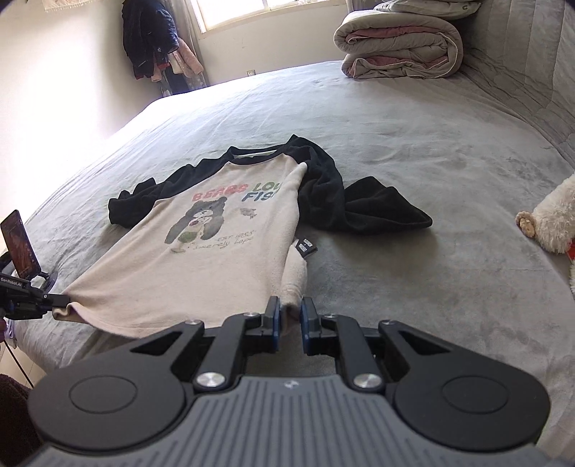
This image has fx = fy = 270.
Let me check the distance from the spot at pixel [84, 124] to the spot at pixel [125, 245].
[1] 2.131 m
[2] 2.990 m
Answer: 1
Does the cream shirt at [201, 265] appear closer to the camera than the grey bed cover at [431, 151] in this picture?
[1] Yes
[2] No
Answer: 1
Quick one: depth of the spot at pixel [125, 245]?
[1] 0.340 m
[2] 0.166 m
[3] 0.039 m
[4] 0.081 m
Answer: 1
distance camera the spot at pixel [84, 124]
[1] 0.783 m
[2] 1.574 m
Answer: 2
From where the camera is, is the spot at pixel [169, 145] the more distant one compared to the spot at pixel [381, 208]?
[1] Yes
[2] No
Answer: 1
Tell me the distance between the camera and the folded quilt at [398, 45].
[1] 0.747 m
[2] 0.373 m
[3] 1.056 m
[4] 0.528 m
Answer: 1
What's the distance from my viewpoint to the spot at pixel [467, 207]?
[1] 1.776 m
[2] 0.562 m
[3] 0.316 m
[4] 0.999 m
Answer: 3
